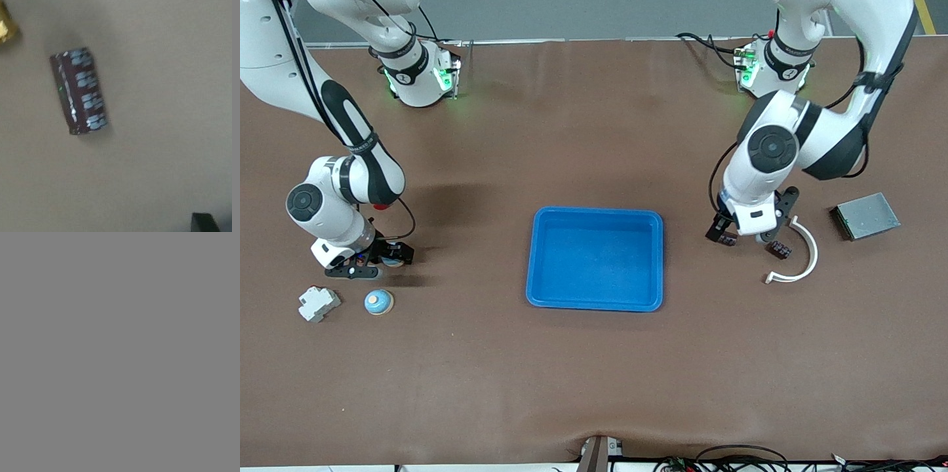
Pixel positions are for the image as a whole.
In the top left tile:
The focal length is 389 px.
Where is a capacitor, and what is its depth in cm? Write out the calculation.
Pixel: (81, 91)
Edges: (69, 50), (89, 132)
Span in pixels = √((89 - 69)² + (132 - 50)²) = 84 px
True span ≈ 6.1 cm
Depth = focal length · true span / span in pixels = 389 · 6.1 / 84 = 28.2 cm
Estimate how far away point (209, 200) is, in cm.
30.5
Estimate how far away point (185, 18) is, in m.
0.287
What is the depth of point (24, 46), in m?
0.308
